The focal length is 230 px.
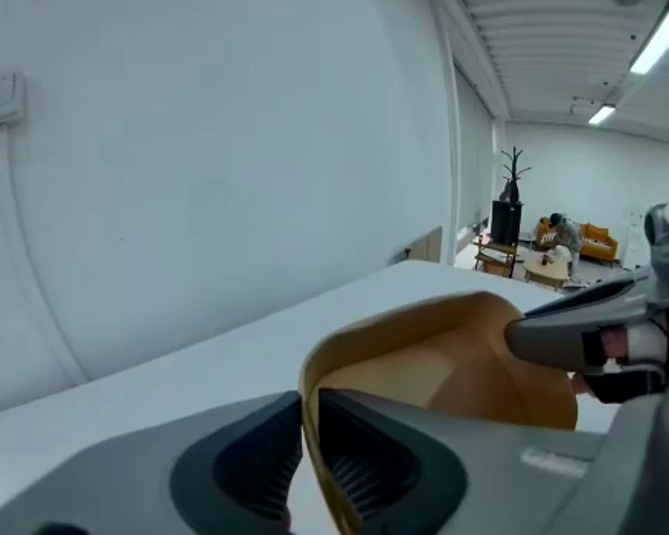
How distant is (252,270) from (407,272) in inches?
15.80

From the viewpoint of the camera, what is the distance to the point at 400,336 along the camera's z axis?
137 millimetres

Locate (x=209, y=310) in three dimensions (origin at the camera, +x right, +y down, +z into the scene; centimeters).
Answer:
(-25.7, 8.7, 42.6)

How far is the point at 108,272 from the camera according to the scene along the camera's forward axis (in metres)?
0.28

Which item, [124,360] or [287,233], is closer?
[124,360]

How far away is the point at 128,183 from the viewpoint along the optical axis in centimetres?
28.8

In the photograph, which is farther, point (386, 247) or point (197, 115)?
point (386, 247)

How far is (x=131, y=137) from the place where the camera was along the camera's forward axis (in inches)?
10.80

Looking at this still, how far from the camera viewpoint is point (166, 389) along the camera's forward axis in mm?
252

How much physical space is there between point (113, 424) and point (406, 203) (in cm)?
109.5

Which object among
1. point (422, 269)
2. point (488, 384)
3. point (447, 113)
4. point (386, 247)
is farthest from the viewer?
point (447, 113)

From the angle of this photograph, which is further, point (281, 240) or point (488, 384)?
point (281, 240)

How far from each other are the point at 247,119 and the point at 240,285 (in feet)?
1.19

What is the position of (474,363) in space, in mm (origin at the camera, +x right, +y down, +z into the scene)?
(102, 67, 147)

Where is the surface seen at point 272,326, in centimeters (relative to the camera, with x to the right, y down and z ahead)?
(-11.4, 11.0, 40.4)

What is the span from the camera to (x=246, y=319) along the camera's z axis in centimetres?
49.0

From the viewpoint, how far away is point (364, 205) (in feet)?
2.47

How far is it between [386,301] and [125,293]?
1.661 feet

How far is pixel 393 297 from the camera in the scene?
489 mm

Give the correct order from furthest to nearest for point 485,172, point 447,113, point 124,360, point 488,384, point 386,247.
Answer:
point 485,172 → point 447,113 → point 386,247 → point 124,360 → point 488,384

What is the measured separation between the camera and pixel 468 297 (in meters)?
0.15

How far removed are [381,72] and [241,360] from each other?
1.02 metres

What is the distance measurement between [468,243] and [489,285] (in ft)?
9.72
